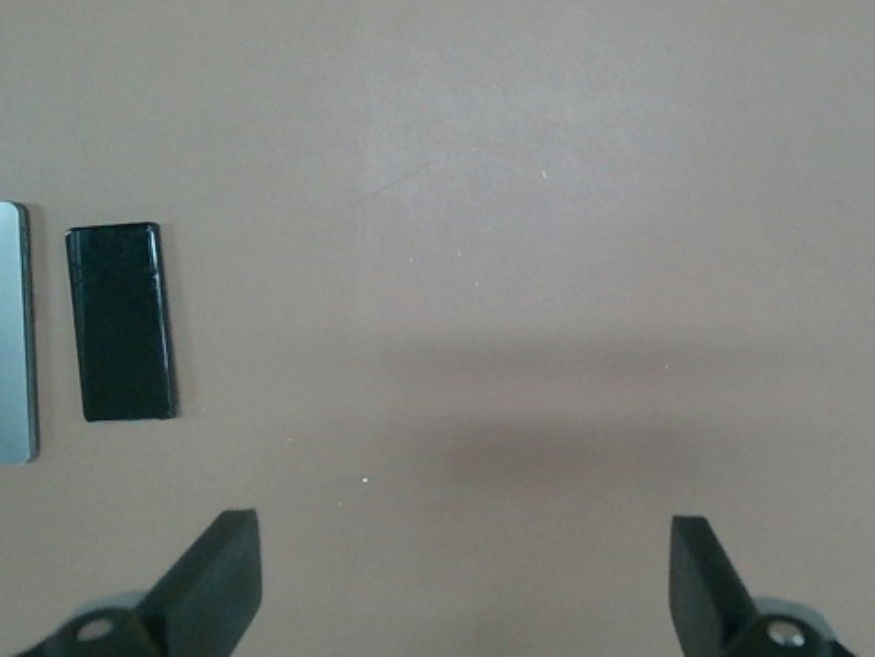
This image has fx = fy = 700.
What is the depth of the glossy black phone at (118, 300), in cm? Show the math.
Physical size ≈ 15.6 cm
Edges: (111, 226), (131, 418)
Size in the image = √((131 − 111)² + (418 − 226)²) = 193 px
Depth = focal length × physical size ÷ size in the image = 700 × 15.6 ÷ 193 = 56.6 cm
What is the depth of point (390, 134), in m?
0.544
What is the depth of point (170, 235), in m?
0.553
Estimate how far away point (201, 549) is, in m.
0.130
